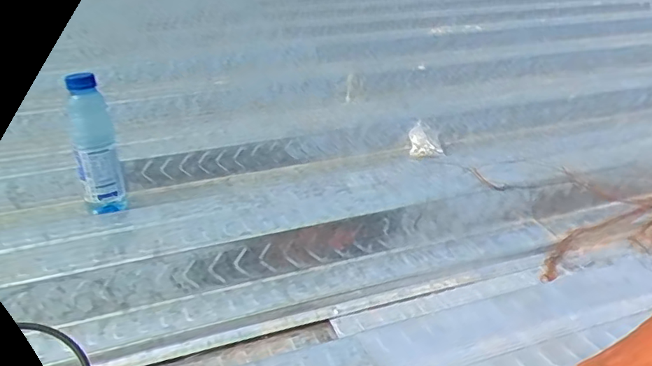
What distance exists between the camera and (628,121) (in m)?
1.18

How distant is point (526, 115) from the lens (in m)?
1.16

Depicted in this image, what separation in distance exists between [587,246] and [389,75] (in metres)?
0.79

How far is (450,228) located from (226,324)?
0.34 m

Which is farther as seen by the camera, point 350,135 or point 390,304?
point 350,135

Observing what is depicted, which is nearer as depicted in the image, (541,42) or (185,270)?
(185,270)

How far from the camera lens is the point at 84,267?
617mm

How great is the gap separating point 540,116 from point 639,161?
1.001 ft

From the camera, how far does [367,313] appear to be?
626mm

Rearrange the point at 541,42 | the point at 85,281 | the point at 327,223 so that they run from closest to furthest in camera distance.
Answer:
the point at 85,281
the point at 327,223
the point at 541,42

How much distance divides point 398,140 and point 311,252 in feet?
1.42

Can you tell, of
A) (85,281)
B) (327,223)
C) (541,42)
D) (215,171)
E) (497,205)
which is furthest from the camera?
(541,42)

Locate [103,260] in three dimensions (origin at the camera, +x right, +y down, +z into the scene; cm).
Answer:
(-26.3, 9.1, 62.7)

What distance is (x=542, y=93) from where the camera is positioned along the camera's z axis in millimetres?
1215

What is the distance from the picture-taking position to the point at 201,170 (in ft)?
3.06

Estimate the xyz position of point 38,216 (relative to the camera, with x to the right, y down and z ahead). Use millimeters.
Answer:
(-455, 54, 841)

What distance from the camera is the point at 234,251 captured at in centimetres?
66.3

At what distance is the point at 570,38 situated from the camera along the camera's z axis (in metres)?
1.76

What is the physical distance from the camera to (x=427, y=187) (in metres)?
0.78

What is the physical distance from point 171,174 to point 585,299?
2.184 ft

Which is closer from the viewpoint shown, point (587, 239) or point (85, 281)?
point (85, 281)

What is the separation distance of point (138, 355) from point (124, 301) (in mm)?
85

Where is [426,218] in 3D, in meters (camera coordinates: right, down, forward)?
(0.140, 0.049, 0.743)
